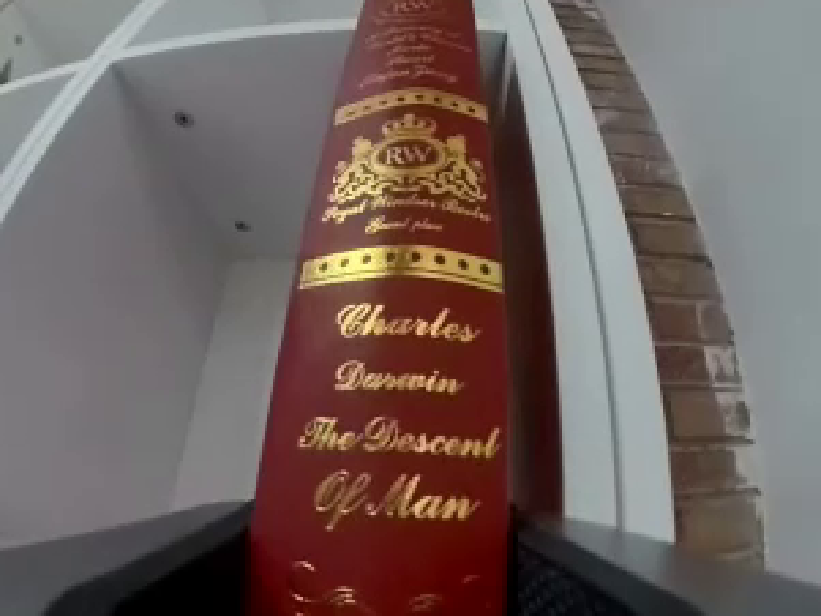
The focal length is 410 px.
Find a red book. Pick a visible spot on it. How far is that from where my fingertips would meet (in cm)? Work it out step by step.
Where the fingertips would meet: at (363, 501), depth ≈ 10.7 cm
Red book: at (377, 538), depth ≈ 6.8 cm
Ahead = object depth − fingertip depth = 6.8 − 10.7 = -3.9 cm
Right of the fingertips ≈ 0.5 cm
Down from the fingertips ≈ -1.2 cm
Total distance = √(ahead² + right² + down²) = √((-3.9)² + 0.5² + (-1.2)²) = 4.1 cm
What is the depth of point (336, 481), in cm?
7.2
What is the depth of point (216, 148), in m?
0.293
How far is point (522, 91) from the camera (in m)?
0.168
